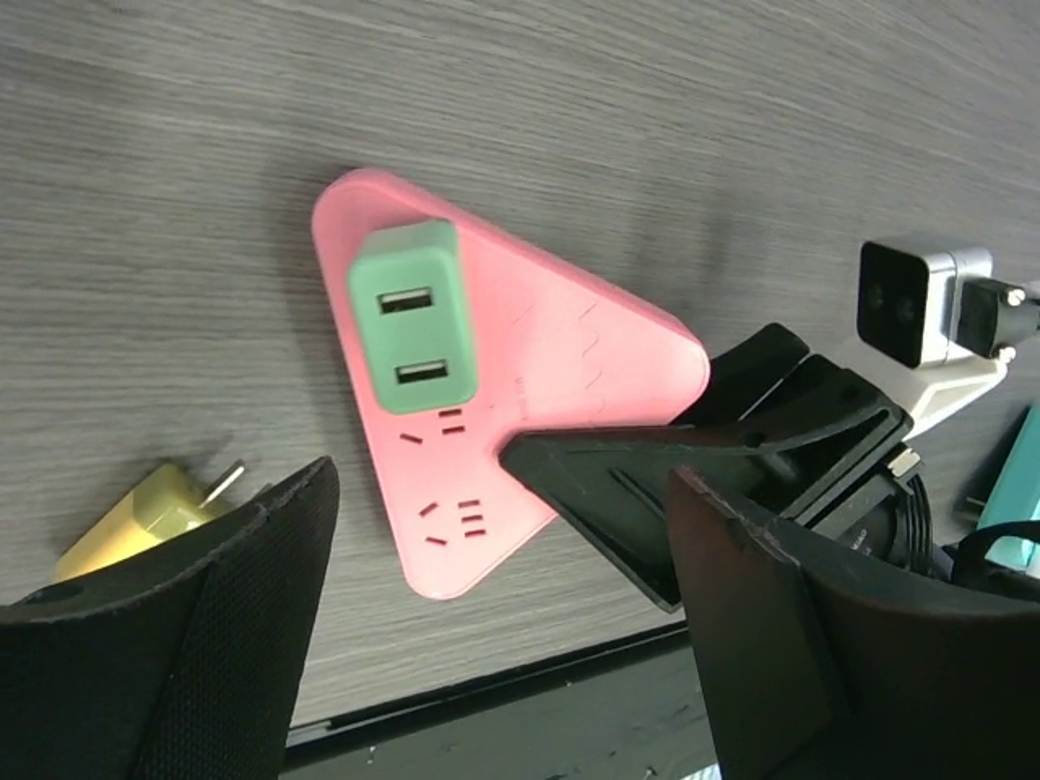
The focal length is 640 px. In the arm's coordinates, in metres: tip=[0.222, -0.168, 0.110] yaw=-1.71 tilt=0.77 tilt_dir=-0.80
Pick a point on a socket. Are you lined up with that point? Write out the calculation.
Socket: at (537, 390)
Where the gripper would land if lowered vertically: (410, 405)
Offset right in the picture ≈ 0.037 m
Offset up in the picture ≈ 0.002 m
Picture right, in the arm's axes = (cos(yaw), sin(yaw)) = (cos(-1.71), sin(-1.71)) = (-0.139, -0.990)
Picture up, in the arm's axes = (-sin(yaw), cos(yaw)) = (0.990, -0.139)
Move = offset right * picture right + offset up * picture up = 0.037 * (-0.139, -0.990) + 0.002 * (0.990, -0.139) = (-0.003, -0.037) m
New position = tip + move = (0.222, -0.168) + (-0.003, -0.037) = (0.219, -0.205) m
Length of the move = sqrt((-0.003)^2 + (-0.037)^2) = 0.037 m
Lined up (within 0.02 m)? 0.037 >= 0.02, so no
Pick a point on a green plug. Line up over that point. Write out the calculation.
Green plug: at (413, 316)
Where the gripper would land if lowered vertically: (410, 405)
Offset right in the picture ≈ -0.015 m
Offset up in the picture ≈ 0.035 m
Picture right, in the arm's axes = (cos(yaw), sin(yaw)) = (cos(-1.71), sin(-1.71)) = (-0.139, -0.990)
Picture up, in the arm's axes = (-sin(yaw), cos(yaw)) = (0.990, -0.139)
Move = offset right * picture right + offset up * picture up = -0.015 * (-0.139, -0.990) + 0.035 * (0.990, -0.139) = (0.037, 0.010) m
New position = tip + move = (0.222, -0.168) + (0.037, 0.010) = (0.259, -0.158) m
Length of the move = sqrt(0.037^2 + 0.010^2) = 0.038 m
Lined up before the move (within 0.02 m)? 0.038 >= 0.02, so no
